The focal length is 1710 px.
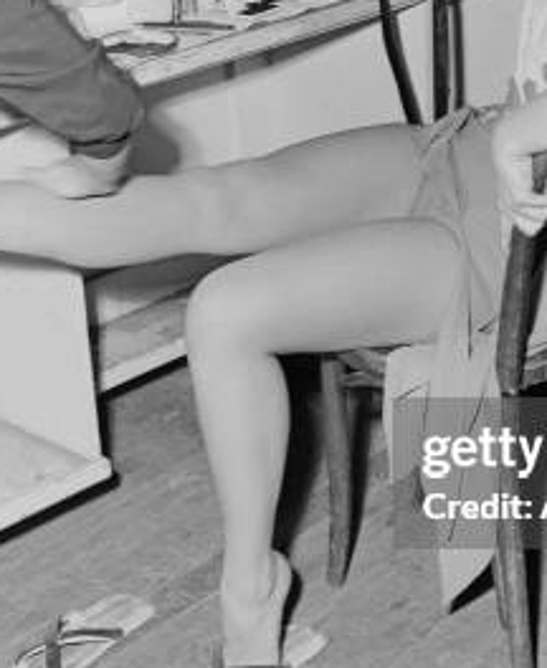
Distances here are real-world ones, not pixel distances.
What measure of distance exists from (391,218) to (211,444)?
381 millimetres

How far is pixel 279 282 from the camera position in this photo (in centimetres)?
207

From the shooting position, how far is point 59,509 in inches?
104

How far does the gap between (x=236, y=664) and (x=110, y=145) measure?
2.25ft

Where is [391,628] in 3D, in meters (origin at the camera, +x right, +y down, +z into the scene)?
(0.16, 0.40, 2.34)

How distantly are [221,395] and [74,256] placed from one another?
250 mm

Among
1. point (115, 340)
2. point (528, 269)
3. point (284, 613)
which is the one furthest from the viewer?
point (115, 340)

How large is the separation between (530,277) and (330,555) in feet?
2.00

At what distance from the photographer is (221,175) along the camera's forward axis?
2.23 m

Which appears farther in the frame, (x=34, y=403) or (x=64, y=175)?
(x=34, y=403)

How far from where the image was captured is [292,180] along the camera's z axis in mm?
2253

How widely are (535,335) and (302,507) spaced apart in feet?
2.07

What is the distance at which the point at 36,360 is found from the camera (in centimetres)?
253

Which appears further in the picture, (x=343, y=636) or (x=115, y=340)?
(x=115, y=340)

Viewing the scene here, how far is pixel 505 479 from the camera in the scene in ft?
6.88

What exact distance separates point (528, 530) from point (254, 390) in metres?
0.65

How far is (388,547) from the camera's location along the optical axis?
2520 millimetres

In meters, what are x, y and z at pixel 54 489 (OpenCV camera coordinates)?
(-0.31, 0.22, 2.44)

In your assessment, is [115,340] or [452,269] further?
[115,340]

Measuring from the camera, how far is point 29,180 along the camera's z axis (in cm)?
214

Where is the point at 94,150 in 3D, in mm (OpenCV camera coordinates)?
(-210, -217, 2027)

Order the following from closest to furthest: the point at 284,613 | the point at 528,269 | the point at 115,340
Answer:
the point at 528,269 → the point at 284,613 → the point at 115,340

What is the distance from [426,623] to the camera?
2348mm
